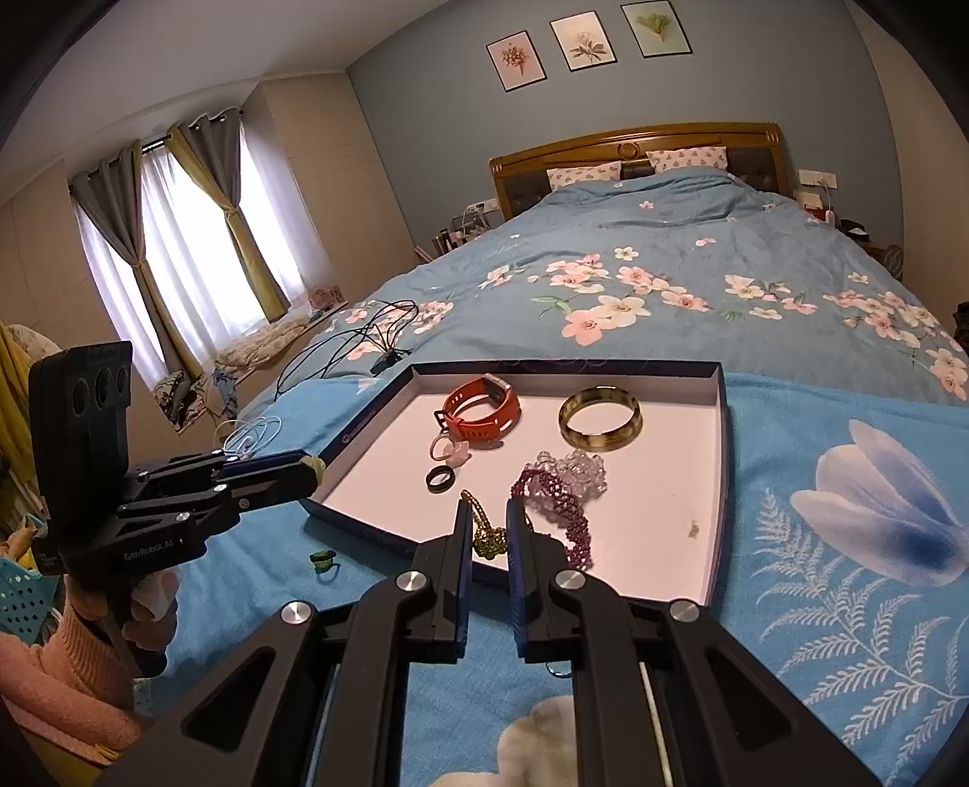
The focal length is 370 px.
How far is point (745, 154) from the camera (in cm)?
118.6
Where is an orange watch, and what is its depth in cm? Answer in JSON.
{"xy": [496, 424], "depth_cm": 28.5}
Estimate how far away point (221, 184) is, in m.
1.659
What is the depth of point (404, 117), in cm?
204.4
